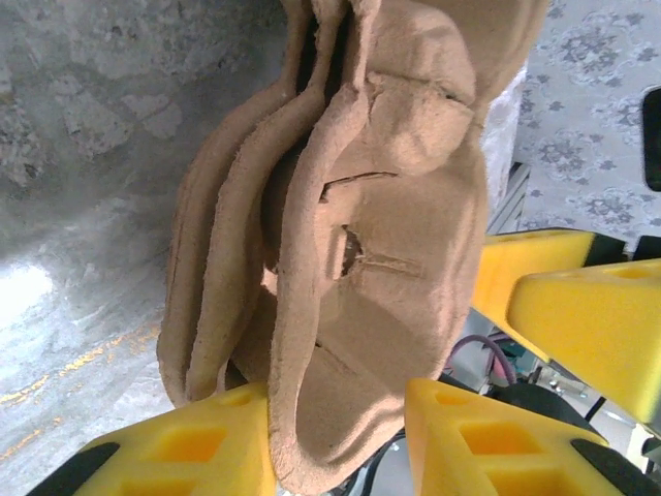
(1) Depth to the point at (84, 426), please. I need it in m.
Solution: The camera is 0.13 m from the point at (84, 426).
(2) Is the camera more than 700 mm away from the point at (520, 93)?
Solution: no
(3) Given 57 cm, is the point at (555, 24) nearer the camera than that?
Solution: yes
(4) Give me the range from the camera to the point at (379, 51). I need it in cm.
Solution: Approximately 9 cm.
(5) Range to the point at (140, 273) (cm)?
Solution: The depth is 13 cm.
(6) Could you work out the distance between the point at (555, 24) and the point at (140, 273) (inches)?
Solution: Roughly 17 in in a straight line.
